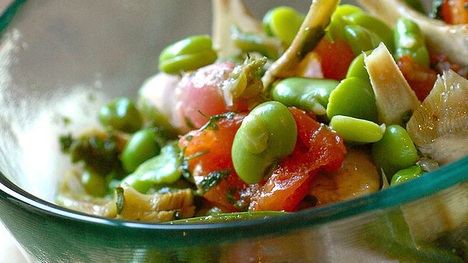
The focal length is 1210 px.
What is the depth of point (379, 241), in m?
0.234
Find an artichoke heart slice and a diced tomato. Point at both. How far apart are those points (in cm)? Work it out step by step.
Artichoke heart slice: at (457, 120), depth ≈ 26.8 cm
Diced tomato: at (299, 166), depth ≈ 27.0 cm
Offset in the image plane ≈ 3.6 cm
Depth offset = 27.0 − 26.8 = 0.2 cm
Total distance = √(offset in the image plane² + depth offset²) = √(3.6² + 0.2²) = 3.6 cm
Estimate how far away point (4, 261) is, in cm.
34.4
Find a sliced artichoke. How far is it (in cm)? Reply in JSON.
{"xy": [435, 32], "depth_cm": 29.7}
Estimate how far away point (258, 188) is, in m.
0.272
